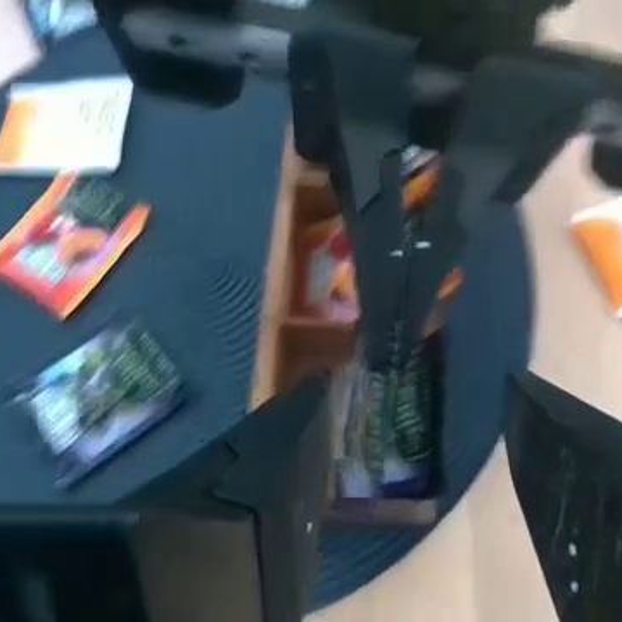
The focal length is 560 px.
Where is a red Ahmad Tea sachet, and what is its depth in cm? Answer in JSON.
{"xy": [52, 258], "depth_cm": 31.5}
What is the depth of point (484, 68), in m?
0.132
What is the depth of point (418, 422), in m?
0.212
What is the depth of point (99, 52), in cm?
37.4
